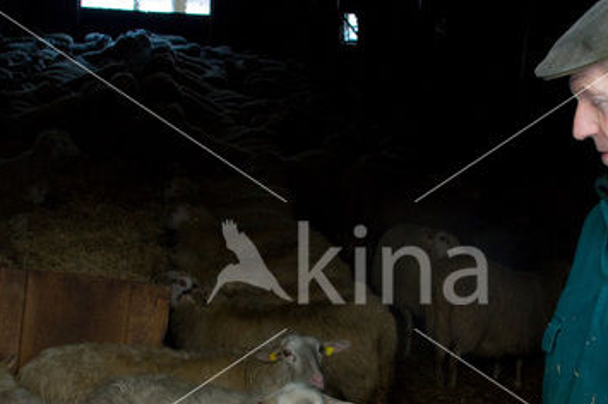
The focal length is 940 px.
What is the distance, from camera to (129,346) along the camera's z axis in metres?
5.38

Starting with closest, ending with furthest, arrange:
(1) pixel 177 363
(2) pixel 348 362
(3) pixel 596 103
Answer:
1. (3) pixel 596 103
2. (1) pixel 177 363
3. (2) pixel 348 362

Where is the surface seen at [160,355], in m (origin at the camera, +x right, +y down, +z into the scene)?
(-0.82, 0.88, 5.34)

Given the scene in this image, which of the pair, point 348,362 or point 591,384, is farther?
point 348,362

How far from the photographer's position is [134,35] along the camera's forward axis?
31512mm

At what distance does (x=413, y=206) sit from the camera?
1099 centimetres

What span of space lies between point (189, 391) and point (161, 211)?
14.7 ft

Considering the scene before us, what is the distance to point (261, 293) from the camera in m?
6.84

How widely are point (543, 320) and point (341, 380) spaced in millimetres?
2703

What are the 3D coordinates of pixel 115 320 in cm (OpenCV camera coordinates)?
(-112, 71, 560)

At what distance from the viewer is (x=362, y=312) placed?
6.33 meters

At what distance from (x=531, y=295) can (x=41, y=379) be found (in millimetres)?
4624

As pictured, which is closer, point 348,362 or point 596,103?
point 596,103

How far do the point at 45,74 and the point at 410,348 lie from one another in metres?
17.1

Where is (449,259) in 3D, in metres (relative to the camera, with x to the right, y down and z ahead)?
(1.34, 0.53, 8.54)

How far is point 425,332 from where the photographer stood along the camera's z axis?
8.41m

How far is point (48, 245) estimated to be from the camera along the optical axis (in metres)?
7.29

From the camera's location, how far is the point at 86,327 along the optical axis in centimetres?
555

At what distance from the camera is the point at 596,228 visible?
2083 mm

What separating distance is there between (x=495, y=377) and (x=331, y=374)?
2561 millimetres

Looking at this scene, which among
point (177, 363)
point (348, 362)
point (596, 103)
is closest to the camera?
point (596, 103)

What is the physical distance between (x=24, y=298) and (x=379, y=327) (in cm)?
232
